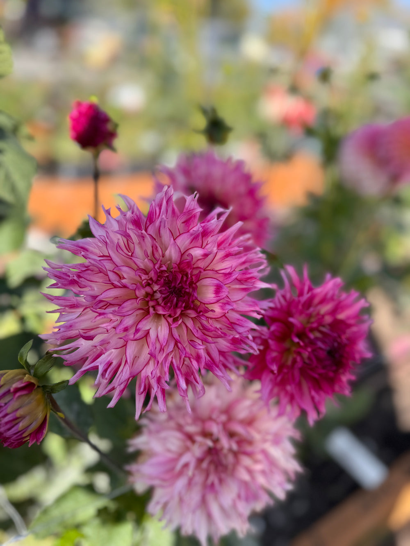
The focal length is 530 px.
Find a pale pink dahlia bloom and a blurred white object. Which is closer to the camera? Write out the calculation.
Pale pink dahlia bloom: pixel (156, 299), depth ≈ 31.8 cm
Blurred white object: pixel (356, 458), depth ≈ 86.6 cm
Comparison: 31.8 < 86.6
Closer to the camera: pale pink dahlia bloom
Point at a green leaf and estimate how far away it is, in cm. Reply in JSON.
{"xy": [68, 512], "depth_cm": 42.1}
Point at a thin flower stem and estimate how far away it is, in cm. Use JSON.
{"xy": [84, 437], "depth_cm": 35.3}
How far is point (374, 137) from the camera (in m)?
0.707
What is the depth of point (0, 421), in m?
0.293
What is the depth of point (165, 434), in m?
0.391
